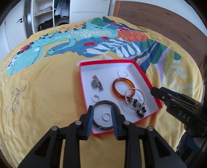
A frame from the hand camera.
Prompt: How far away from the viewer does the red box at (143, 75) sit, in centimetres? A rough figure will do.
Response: Roughly 25 cm

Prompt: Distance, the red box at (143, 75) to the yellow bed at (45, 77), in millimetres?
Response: Roughly 344 mm

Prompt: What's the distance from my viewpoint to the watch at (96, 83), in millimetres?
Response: Roughly 235 mm

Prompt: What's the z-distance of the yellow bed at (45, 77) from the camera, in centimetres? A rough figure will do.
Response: Roughly 23 cm

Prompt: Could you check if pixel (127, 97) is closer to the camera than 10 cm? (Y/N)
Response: N

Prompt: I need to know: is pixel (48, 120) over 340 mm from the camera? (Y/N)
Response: N

